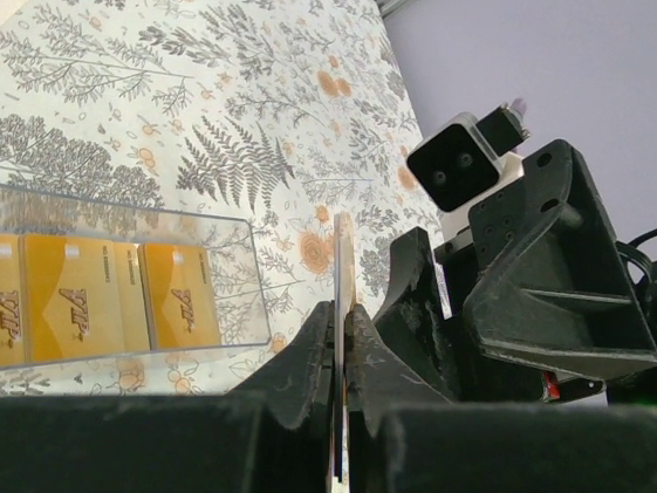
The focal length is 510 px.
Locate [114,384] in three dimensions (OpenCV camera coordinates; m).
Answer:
(-0.137, 0.089, 0.326)

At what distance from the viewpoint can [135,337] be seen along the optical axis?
13.18 inches

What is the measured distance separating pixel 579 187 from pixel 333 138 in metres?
0.456

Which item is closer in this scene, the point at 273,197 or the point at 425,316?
the point at 425,316

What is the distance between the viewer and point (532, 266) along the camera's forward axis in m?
0.172

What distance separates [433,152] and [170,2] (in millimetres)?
361

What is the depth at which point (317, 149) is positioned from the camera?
0.599 meters

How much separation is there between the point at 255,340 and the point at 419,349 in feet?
0.794

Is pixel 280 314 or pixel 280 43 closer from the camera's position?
pixel 280 314

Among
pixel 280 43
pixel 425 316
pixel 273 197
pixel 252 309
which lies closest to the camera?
pixel 425 316

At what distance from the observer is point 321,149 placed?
605 mm

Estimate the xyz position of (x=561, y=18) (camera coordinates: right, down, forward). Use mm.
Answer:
(352, -345, 744)

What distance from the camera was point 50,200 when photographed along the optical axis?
338mm

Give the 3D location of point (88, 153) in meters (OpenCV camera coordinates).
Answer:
(-0.174, -0.067, 0.370)

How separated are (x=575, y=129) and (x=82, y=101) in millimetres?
661

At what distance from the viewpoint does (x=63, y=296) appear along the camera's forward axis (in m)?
0.309

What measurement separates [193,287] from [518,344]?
287 millimetres

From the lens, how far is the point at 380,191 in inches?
26.82

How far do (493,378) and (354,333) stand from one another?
12.2 centimetres

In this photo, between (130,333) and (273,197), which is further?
(273,197)

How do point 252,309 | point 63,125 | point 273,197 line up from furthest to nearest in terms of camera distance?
1. point 273,197
2. point 252,309
3. point 63,125

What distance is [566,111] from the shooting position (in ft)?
2.444

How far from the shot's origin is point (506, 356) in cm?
14.3
